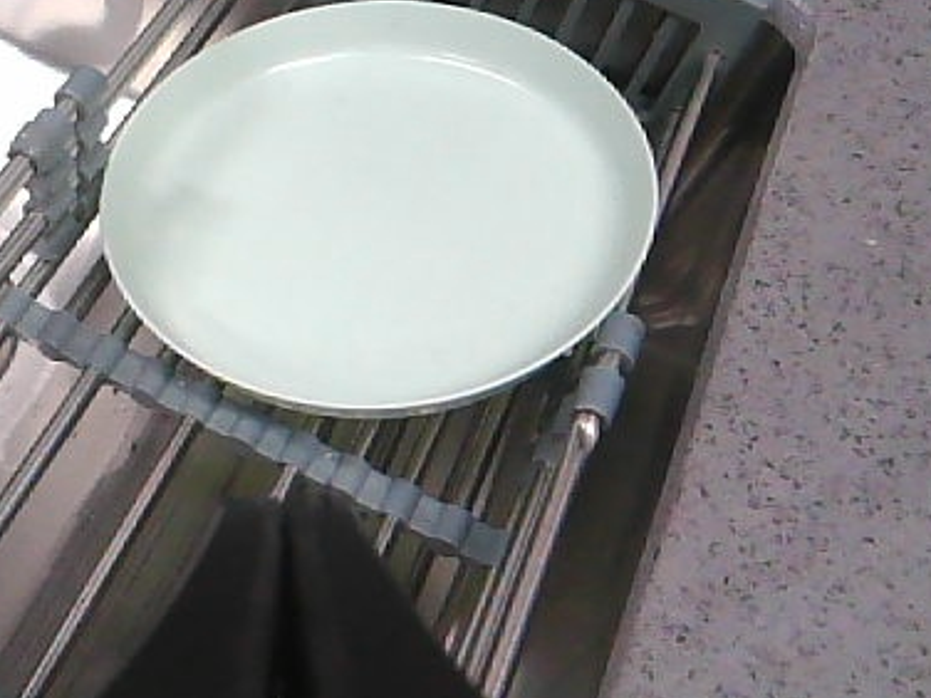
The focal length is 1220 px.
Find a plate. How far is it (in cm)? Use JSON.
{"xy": [377, 206], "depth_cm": 42.5}
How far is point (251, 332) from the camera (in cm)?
39.5
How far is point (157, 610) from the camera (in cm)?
36.7
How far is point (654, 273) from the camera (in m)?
0.387
